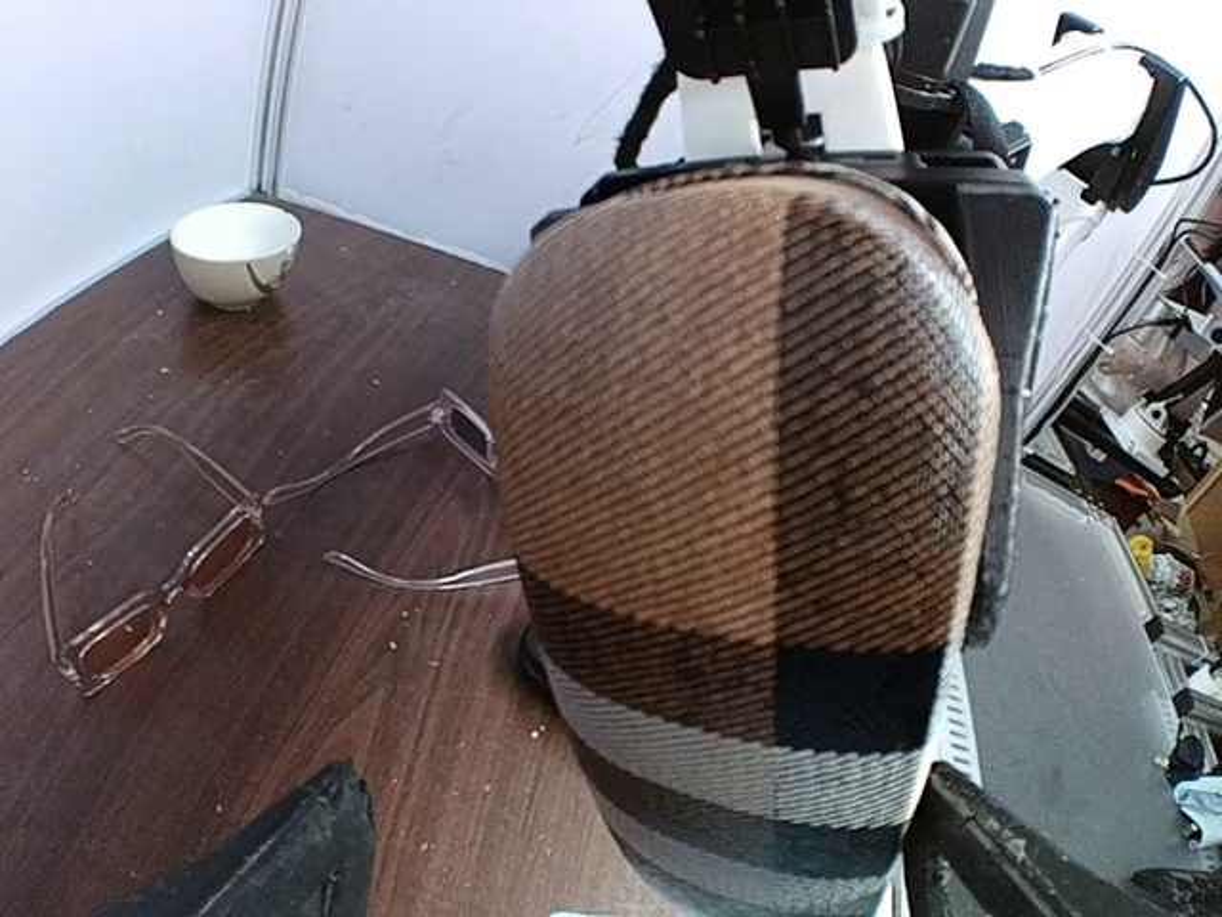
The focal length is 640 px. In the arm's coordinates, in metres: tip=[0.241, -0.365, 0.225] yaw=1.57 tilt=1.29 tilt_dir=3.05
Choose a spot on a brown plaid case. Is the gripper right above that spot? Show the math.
Brown plaid case: at (745, 371)
Spot straight below the gripper: below the image
Error right in the image ≈ -0.009 m
Error up in the image ≈ 0.020 m
Image right, in the arm's axes = (cos(yaw), sin(yaw)) = (cos(1.57), sin(1.57)) = (0.001, 1.000)
Image up, in the arm's axes = (-sin(yaw), cos(yaw)) = (-1.000, 0.001)
Move = error right × image right + error up × image up = -0.009 × (0.001, 1.000) + 0.020 × (-1.000, 0.001) = (-0.020, -0.009) m
New position = tip + move = (0.241, -0.365) + (-0.020, -0.009) = (0.221, -0.374) m
Length of the move = √((-0.020)² + (-0.009)²) = 0.022 m
Lined up (within 0.02 m)? 0.022 ≥ 0.02, so no
